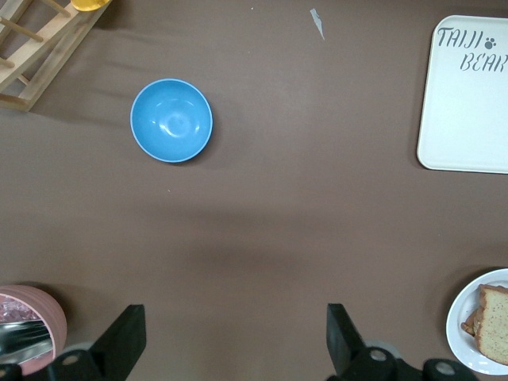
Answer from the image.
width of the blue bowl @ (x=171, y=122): 0.13 meters
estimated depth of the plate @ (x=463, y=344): 0.61 meters
